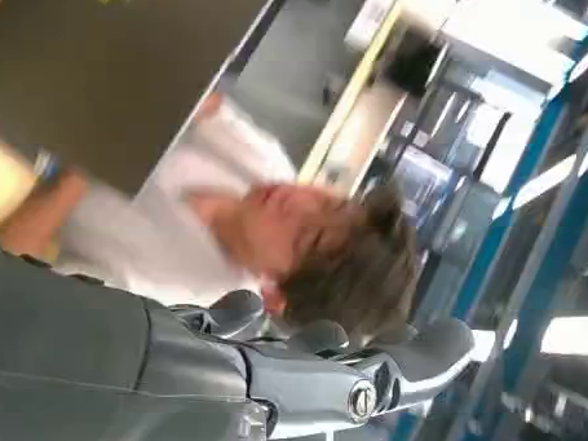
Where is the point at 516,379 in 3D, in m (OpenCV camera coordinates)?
(1.504, 1.072, 3.750)

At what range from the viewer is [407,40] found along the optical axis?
315.2 cm

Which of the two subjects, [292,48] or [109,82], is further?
[292,48]

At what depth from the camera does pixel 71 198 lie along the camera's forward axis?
0.751m

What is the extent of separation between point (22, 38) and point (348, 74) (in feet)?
8.125

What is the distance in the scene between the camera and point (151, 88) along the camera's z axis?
0.424 m

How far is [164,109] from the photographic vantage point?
0.413 meters

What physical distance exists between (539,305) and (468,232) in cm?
163.4

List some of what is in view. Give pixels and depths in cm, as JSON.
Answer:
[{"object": "laptop", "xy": [124, 18], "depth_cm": 46.0}]

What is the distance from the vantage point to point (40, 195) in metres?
0.729

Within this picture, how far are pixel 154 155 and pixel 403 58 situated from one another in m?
2.978

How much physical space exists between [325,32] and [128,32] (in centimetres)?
256.9

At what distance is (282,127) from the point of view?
2838 millimetres

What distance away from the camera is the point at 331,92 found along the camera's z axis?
2833mm

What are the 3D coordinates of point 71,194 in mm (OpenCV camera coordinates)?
(-291, -35, 749)

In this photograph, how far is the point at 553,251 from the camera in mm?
3826
